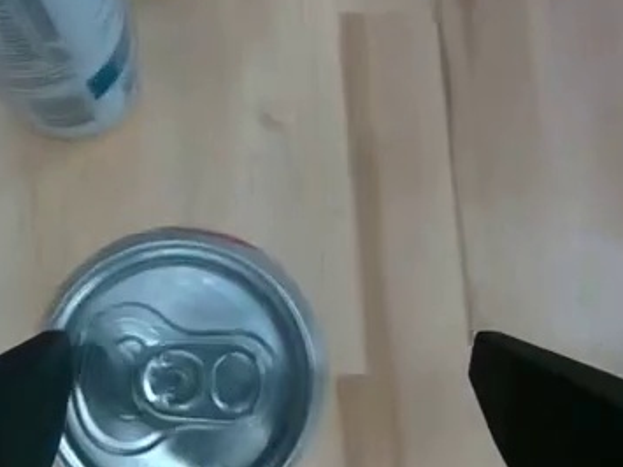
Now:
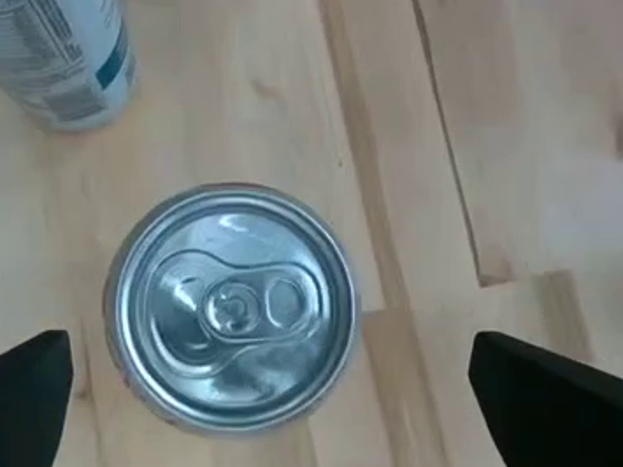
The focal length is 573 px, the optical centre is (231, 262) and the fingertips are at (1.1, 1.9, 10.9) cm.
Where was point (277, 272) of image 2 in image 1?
[229, 343]
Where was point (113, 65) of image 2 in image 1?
[108, 75]
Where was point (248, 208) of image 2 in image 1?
[207, 263]
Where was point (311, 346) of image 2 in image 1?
[258, 433]
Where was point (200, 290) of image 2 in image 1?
[139, 353]
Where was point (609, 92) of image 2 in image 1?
out of view
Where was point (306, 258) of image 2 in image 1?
[264, 330]
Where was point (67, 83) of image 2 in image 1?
[54, 88]
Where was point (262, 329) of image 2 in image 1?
[202, 408]
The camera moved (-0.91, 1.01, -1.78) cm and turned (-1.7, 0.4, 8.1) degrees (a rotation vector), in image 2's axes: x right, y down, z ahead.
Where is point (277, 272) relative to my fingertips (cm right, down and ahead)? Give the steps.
In image 1: (229, 343)
Lens distortion: small
Corrected for the turn = (229, 343) rotated by (1.7, -0.4, -8.1) degrees = (235, 326)
Parallax in y = 326 - 272 = 54 px
Pixels from centre = 326 - 262 = 64 px
Depth = (focal length * move down - pixels from centre * move ahead) / parallax = (573 * 1.01 - 64 * (-1.78)) / 54 = (578.73 - (-113.92)) / 54 = 692.65 / 54 = 12.8 cm
Right of the camera = (x - centre x) * depth / focal length = (277 - 231) * 12.8 / 573 = 1.0 cm
Down from the camera = (y - centre y) * depth / focal length = (272 - 262) * 12.8 / 573 = 0.2 cm
From the fingertips = (right, down, depth) - fingertips = (1.0, 0.2, 12.8) - (1.1, 1.9, 10.9) = (-0.1, -1.7, 1.9) cm
Between the fingers? no
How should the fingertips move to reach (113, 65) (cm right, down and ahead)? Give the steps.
In image 1: (108, 75)
Lens distortion: small
Corrected for the turn = (108, 75) rotated by (1.7, -0.4, -8.1) degrees = (76, 76)
Parallax in x = 76 - 113 = -37 px
Pixels from centre = 76 - 231 = -155 px
Depth = (focal length * move right - pixels from centre * move ahead) / parallax = (573 * (-0.91) - (-155) * (-1.78)) / (-37) = (-521.43 - 275.9) / (-37) = -797.33 / (-37) = 21.5 cm
Right of the camera = (x - centre x) * depth / focal length = (113 - 231) * 21.5 / 573 = -4.4 cm
Down from the camera = (y - centre y) * depth / focal length = (65 - 262) * 21.5 / 573 = -7.4 cm
From the fingertips = (right, down, depth) - fingertips = (-4.4, -7.4, 21.5) - (1.1, 1.9, 10.9) = (-5.5, -9.3, 10.6) cm
Between the fingers? no
